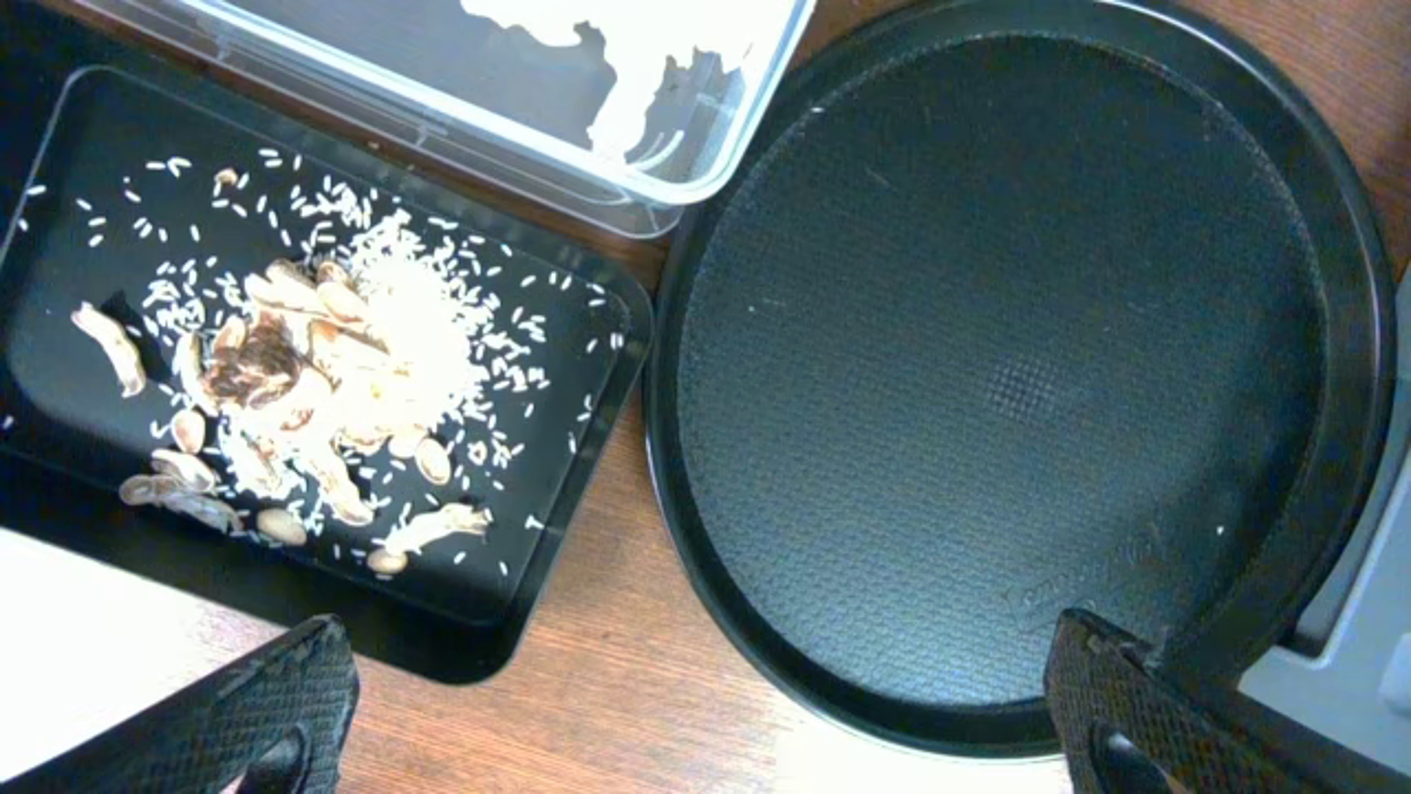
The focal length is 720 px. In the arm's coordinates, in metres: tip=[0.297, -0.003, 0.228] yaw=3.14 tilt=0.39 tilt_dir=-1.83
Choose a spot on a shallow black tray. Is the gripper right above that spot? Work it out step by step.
Shallow black tray: at (124, 111)
Where the gripper would land: (654, 433)
Gap right in the image: about -0.216 m
Gap up in the image: about 0.133 m
Image right, in the arm's axes = (cos(yaw), sin(yaw)) = (cos(3.14), sin(3.14)) = (-1.000, 0.002)
Image up, in the arm's axes = (-sin(yaw), cos(yaw)) = (-0.002, -1.000)
Move = gap right * image right + gap up * image up = -0.216 * (-1.000, 0.002) + 0.133 * (-0.002, -1.000) = (0.216, -0.133) m
New position = tip + move = (0.297, -0.003) + (0.216, -0.133) = (0.513, -0.136) m
Distance to move = sqrt(0.216^2 + (-0.133)^2) = 0.254 m
Lined up (within 0.02 m)? 0.254 >= 0.02, so no
